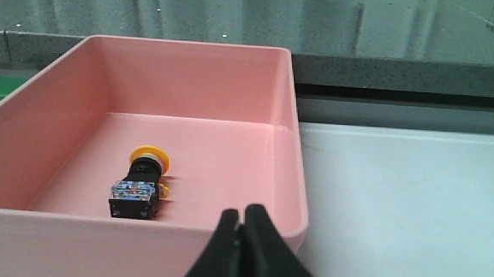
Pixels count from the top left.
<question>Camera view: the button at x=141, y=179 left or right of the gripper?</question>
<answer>Left</answer>
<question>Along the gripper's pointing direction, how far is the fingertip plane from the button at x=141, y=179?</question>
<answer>About 9.3 inches</answer>
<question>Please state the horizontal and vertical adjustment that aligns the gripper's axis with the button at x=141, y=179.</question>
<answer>Left by 3.6 inches and down by 4.3 inches</answer>
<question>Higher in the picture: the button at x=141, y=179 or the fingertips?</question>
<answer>The button at x=141, y=179</answer>
